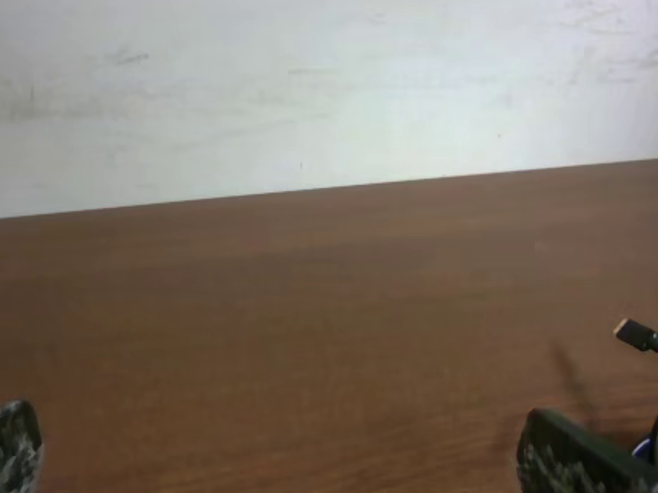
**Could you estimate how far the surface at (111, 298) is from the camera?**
I'd say 42.4 centimetres.

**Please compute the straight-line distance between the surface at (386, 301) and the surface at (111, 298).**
Estimated: 23.8 centimetres.

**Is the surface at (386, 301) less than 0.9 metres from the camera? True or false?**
True

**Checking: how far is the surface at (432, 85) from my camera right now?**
Roughly 61.8 centimetres from the viewpoint.

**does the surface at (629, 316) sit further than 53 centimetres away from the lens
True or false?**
False

